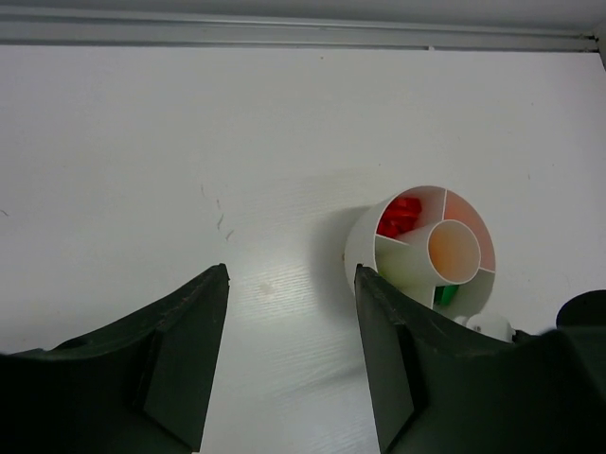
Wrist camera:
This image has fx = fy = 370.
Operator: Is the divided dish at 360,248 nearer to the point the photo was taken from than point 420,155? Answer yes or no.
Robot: yes
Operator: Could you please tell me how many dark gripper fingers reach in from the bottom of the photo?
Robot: There are two dark gripper fingers.
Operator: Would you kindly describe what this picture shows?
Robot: A black gripper is over a pale tabletop that holds a round white container with compartments, with red and green items inside it.
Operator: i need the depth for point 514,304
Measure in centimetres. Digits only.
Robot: 51.0
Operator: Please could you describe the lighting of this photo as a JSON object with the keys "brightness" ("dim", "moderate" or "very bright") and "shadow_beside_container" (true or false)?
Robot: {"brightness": "moderate", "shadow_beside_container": true}
